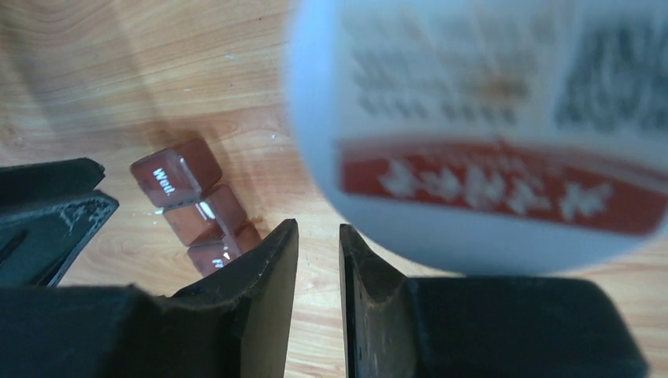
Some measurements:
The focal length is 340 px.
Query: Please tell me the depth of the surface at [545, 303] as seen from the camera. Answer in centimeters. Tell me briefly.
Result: The z-distance from the camera to the surface at [545, 303] is 3 cm.
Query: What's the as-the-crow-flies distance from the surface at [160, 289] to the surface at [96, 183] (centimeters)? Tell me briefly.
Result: A string stretched from the surface at [160, 289] to the surface at [96, 183] would measure 12 cm.
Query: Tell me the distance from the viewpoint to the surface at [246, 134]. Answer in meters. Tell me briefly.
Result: The surface at [246, 134] appears at a camera distance of 0.17 m.
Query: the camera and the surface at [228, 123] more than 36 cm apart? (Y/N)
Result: N
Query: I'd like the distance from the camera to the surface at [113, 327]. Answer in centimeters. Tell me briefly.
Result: The range from the camera to the surface at [113, 327] is 3 cm.
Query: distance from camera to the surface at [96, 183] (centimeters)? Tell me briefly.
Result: The surface at [96, 183] lies at roughly 20 cm from the camera.
